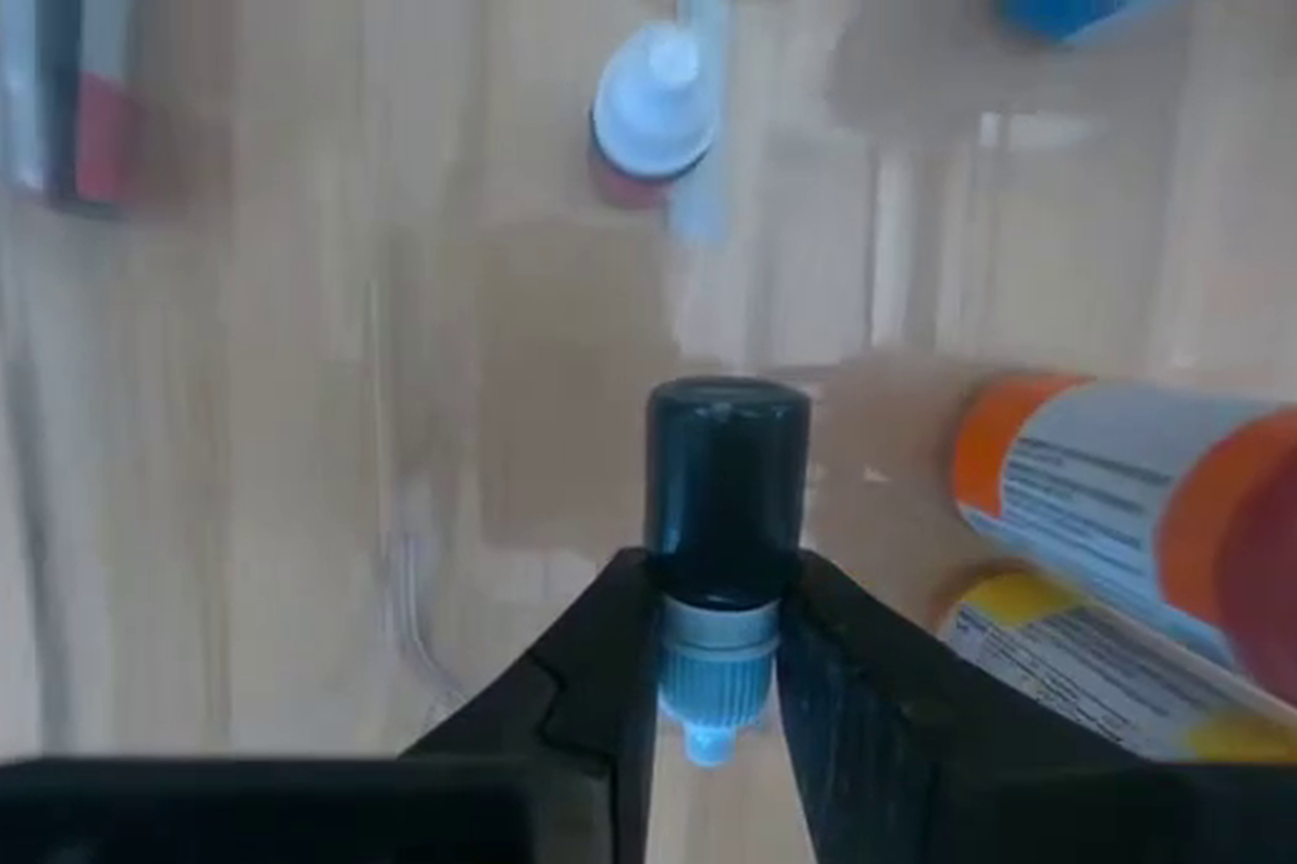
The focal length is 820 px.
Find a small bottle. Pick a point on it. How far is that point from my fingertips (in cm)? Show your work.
Where the fingertips would meet: at (715, 588), depth: about 10.9 cm
Small bottle: at (654, 126), depth: about 10.4 cm
Ahead = object depth - fingertip depth = 10.4 - 10.9 = -0.5 cm
Right of the fingertips: about -0.8 cm
Down from the fingertips: about -6.0 cm
Straight-line distance = sqrt(ahead^2 + right^2 + down^2) = sqrt((-0.5)^2 + (-0.8)^2 + (-6.0)^2) = 6.1 cm
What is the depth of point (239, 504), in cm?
15.3
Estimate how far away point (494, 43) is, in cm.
14.2
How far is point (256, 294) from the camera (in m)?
0.15
